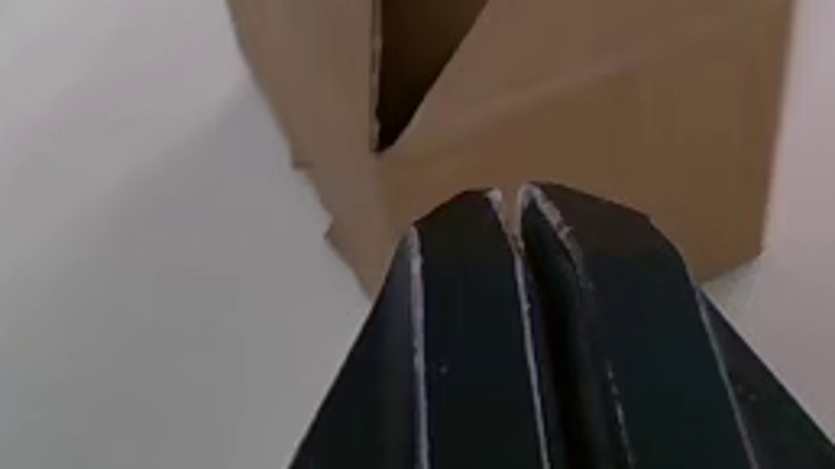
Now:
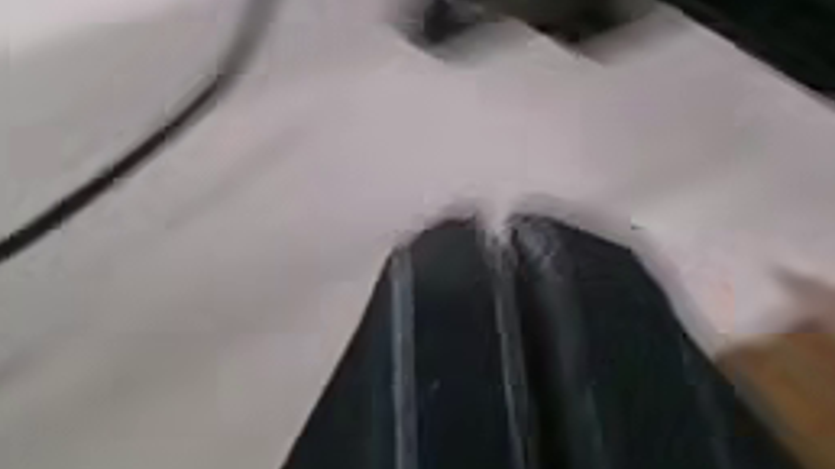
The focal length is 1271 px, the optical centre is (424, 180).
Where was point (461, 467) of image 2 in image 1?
on the gripper
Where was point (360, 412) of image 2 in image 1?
on the gripper
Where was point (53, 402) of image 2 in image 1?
out of view
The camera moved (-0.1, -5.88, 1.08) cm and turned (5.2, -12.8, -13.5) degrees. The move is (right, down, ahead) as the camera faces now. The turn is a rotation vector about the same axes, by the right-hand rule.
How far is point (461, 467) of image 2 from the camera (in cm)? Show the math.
In image 1: it moves with the camera, so can't triangulate
Estimated depth ≈ 6.6 cm
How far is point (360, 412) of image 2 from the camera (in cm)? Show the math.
In image 1: it moves with the camera, so can't triangulate
Estimated depth ≈ 7.1 cm
